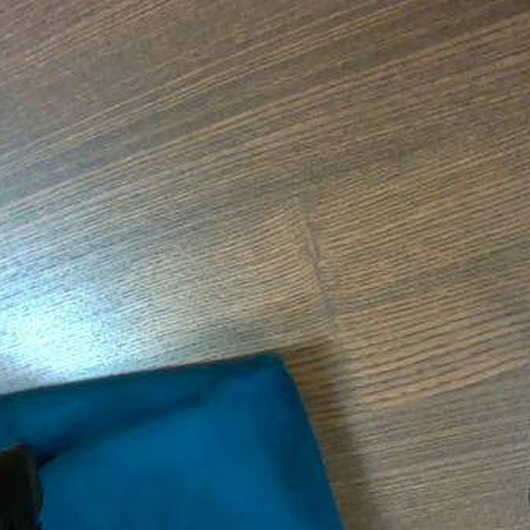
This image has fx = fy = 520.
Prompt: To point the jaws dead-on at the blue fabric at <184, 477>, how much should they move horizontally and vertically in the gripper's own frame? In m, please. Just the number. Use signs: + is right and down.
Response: (-0.053, 0.110)

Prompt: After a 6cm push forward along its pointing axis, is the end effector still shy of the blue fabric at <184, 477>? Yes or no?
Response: yes

